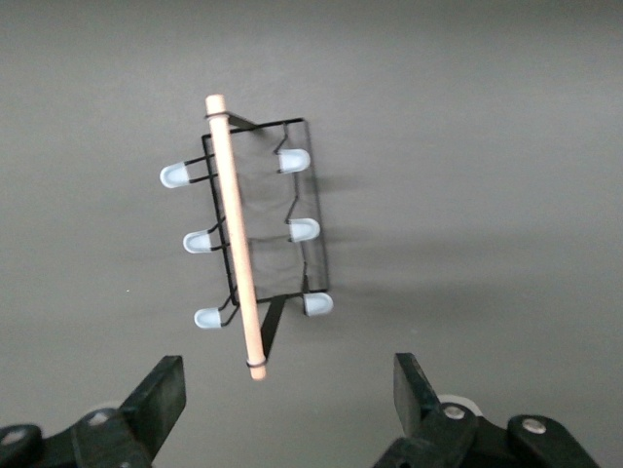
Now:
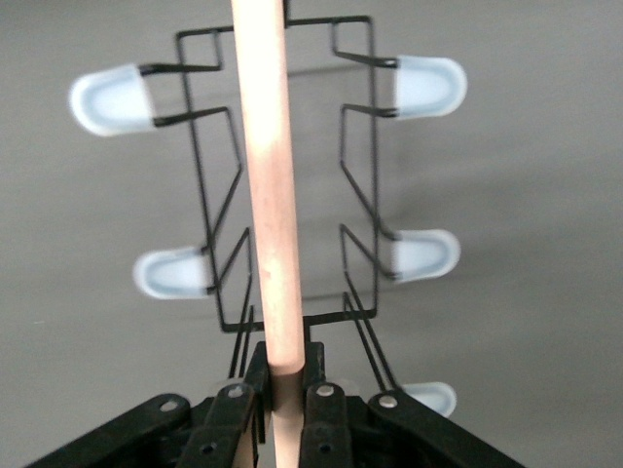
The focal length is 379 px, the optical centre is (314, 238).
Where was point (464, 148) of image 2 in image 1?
[503, 187]
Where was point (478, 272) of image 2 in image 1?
[503, 286]
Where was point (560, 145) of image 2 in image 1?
[575, 193]
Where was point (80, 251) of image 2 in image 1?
[179, 233]
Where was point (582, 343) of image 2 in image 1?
[580, 354]
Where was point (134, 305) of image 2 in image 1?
[216, 285]
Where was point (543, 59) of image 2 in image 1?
[568, 128]
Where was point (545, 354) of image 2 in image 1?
[550, 361]
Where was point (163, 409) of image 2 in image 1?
on the gripper
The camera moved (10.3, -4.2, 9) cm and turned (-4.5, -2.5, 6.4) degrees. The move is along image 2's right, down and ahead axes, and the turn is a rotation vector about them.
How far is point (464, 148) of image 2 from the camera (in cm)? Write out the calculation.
Match in image 1: (503, 187)
Lens distortion: small
With the camera's turn undone = (503, 187) rotated by (4.5, 2.5, -6.4) degrees = (518, 132)
Parallax in x = 518 - 464 = 54 px
Pixels from centre = 518 - 314 = 204 px
Depth = (focal length × move right - pixels from centre × move ahead) / parallax = (379 × 10.3 - 204 × 9) / 54 = (3903.7 - 1836) / 54 = 2067.7 / 54 = 38.3 cm
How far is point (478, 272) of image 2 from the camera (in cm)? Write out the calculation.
Match in image 1: (503, 286)
Lens distortion: small
With the camera's turn undone = (503, 286) rotated by (4.5, 2.5, -6.4) degrees = (526, 234)
Parallax in x = 526 - 478 = 48 px
Pixels from centre = 526 - 314 = 212 px
Depth = (focal length × move right - pixels from centre × move ahead) / parallax = (379 × 10.3 - 212 × 9) / 48 = (3903.7 - 1908) / 48 = 1995.7 / 48 = 41.6 cm
